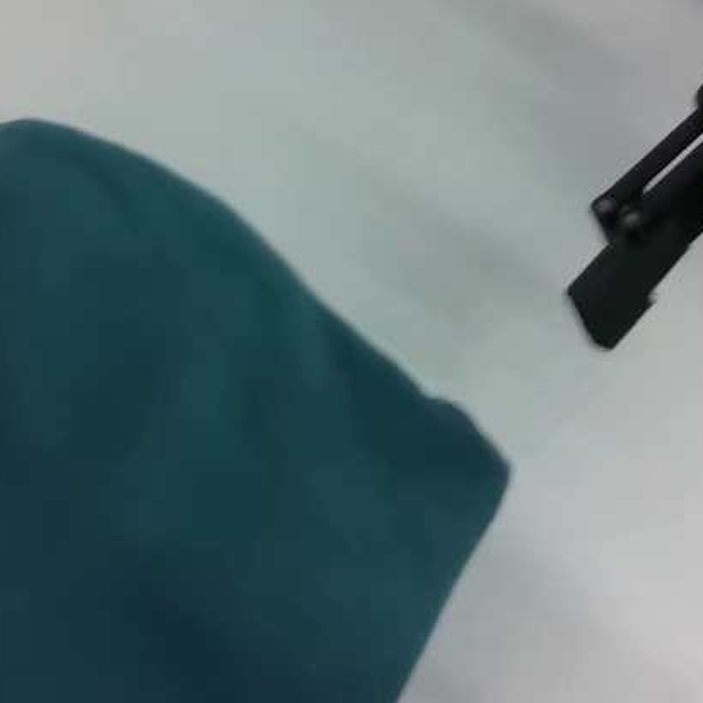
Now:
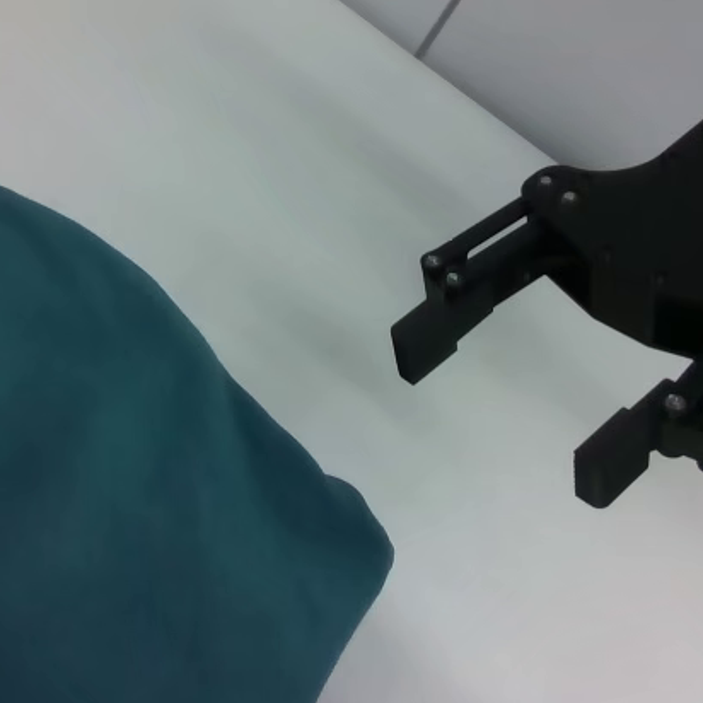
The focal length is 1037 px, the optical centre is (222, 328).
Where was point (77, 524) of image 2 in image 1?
[170, 481]
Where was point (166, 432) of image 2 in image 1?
[256, 375]
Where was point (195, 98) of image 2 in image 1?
out of view
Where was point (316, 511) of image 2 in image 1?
[422, 439]
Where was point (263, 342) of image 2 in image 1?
[365, 252]
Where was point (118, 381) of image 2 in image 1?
[203, 326]
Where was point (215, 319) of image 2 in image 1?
[312, 234]
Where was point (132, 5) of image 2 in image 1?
out of view
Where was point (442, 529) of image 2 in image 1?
[568, 435]
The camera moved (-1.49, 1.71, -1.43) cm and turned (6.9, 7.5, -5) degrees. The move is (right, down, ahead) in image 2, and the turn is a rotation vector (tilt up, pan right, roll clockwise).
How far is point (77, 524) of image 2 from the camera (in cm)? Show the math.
In image 1: (170, 481)
Lens distortion: small
With the camera's turn undone = (170, 481) rotated by (-6.9, -7.5, 5) degrees = (10, 604)
Shift in y = 604 - 524 = 80 px
Pixels from centre = 604 - 328 = 276 px
Depth = (focal length × move down - pixels from centre × move ahead) / shift = (1037 × 1.71 - 276 × (-1.43)) / 80 = (1773.27 - (-394.68)) / 80 = 2167.95 / 80 = 27.1 cm
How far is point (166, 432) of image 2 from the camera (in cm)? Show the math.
In image 1: (256, 375)
Lens distortion: small
With the camera's turn undone = (256, 375) rotated by (-6.9, -7.5, 5) degrees = (110, 499)
Shift in y = 499 - 432 = 67 px
Pixels from centre = 499 - 328 = 171 px
Depth = (focal length × move down - pixels from centre × move ahead) / shift = (1037 × 1.71 - 171 × (-1.43)) / 67 = (1773.27 - (-244.53)) / 67 = 2017.8 / 67 = 30.1 cm
